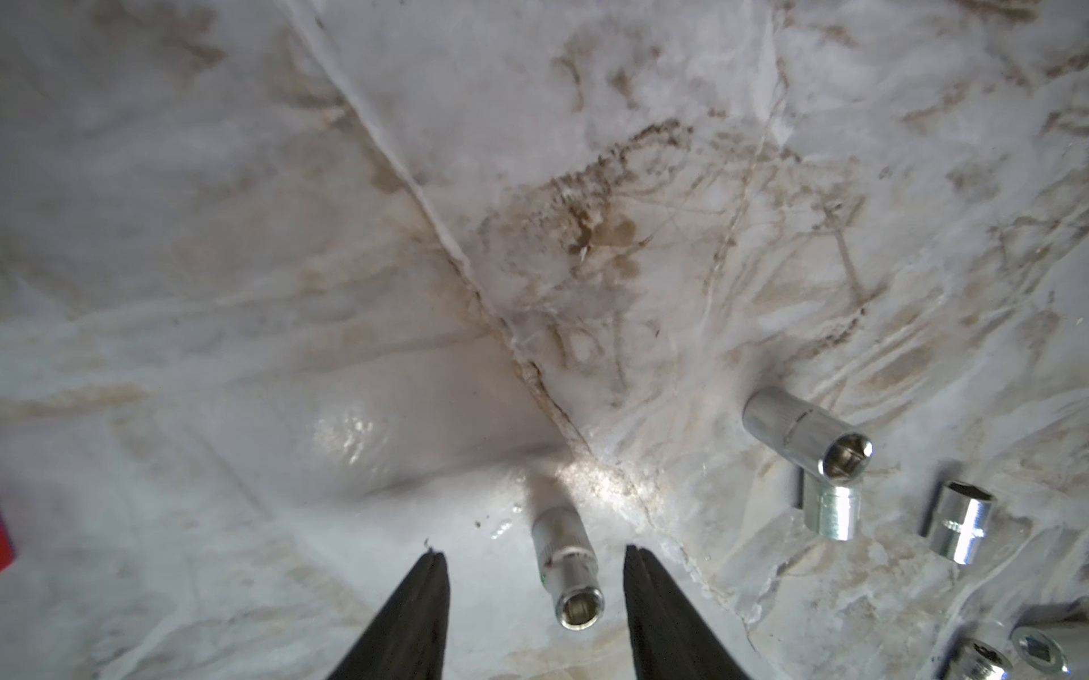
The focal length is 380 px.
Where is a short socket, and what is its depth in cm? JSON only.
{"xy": [962, 511], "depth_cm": 13.7}
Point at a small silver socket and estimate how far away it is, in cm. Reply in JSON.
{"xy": [830, 504], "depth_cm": 12.2}
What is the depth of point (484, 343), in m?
0.10
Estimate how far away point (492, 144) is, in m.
0.09
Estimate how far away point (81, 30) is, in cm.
7.6
